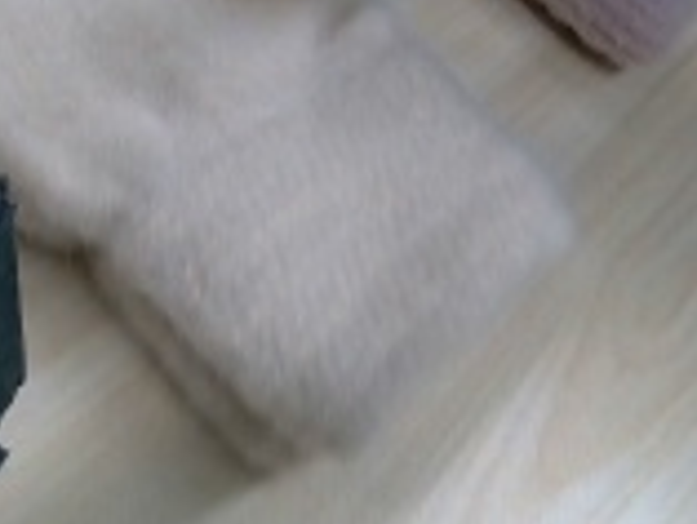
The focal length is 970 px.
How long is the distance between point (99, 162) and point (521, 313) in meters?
0.100

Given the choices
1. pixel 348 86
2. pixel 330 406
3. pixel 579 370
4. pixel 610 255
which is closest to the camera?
pixel 330 406

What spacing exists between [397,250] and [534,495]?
6.0 cm

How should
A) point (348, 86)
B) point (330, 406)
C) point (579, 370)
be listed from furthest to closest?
point (579, 370) > point (348, 86) > point (330, 406)

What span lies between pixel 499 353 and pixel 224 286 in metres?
0.074

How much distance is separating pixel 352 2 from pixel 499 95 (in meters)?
0.067

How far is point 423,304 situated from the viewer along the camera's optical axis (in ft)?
0.525

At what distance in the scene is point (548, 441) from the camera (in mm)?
197

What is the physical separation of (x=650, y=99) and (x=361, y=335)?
147 millimetres

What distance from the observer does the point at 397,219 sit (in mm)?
166

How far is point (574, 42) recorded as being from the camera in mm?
264

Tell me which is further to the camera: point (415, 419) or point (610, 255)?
point (610, 255)

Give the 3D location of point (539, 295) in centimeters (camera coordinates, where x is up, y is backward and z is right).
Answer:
(-0.7, -21.5, 4.1)

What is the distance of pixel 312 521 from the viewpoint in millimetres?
170

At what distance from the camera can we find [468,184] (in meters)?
0.175

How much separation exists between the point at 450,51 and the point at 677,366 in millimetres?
92

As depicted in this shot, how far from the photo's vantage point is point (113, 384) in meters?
0.167

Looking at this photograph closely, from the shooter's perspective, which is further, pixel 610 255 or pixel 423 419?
pixel 610 255

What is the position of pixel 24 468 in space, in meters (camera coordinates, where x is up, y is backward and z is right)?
(-0.033, -0.155, -0.052)

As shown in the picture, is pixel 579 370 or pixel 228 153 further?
pixel 579 370

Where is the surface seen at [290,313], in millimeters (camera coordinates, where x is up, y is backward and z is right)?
(-8, -151, -9)

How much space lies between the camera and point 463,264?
167 millimetres

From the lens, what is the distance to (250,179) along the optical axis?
0.522ft
